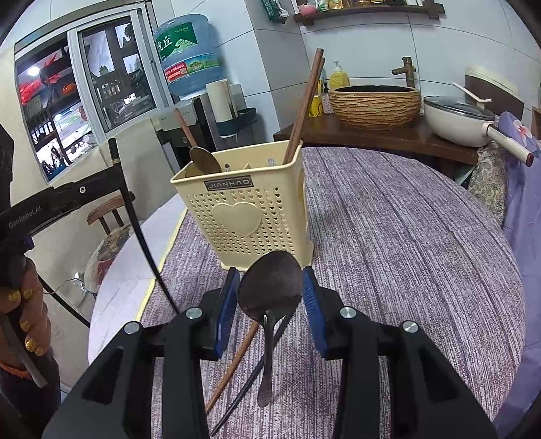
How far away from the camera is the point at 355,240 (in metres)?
0.290

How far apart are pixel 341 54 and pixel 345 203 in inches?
37.18

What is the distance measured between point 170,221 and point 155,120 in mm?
730

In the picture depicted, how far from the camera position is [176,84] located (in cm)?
71.7

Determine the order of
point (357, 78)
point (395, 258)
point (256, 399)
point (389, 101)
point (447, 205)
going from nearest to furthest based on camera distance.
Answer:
point (256, 399), point (395, 258), point (447, 205), point (389, 101), point (357, 78)

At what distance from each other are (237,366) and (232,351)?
0.81 inches

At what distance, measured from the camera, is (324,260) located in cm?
27.7

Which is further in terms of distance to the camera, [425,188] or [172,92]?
[172,92]

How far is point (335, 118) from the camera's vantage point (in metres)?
0.869

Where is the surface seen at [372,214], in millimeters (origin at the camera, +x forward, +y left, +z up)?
(323, -168, 8)

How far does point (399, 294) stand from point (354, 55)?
1.093 metres

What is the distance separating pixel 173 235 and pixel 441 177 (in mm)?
588

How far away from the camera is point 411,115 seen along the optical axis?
0.564 m

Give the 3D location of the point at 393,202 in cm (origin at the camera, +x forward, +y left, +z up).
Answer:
(33.2, -21.7, 3.0)

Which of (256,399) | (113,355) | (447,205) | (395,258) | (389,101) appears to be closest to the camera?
(113,355)

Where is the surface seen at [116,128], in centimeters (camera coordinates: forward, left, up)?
(74.5, 72.8, 42.8)

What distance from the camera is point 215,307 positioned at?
0.271 feet

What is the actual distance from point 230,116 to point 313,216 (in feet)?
1.935

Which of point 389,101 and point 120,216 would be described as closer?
point 389,101

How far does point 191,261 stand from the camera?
1.102ft

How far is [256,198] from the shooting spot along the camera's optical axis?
0.205 m

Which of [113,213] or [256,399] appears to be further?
[113,213]

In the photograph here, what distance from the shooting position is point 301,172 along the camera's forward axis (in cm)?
21.8
